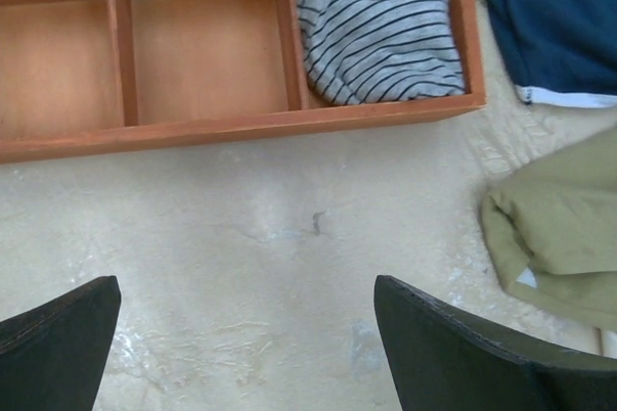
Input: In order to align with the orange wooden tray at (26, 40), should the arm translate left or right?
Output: left
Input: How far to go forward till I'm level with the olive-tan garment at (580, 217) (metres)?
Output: 0.072
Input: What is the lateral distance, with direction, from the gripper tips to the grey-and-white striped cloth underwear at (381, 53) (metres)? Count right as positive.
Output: +0.066
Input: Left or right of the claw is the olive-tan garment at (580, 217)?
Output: right
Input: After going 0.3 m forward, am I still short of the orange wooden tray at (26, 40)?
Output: No.
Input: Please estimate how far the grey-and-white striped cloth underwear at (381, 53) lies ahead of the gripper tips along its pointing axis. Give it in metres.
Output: 0.113
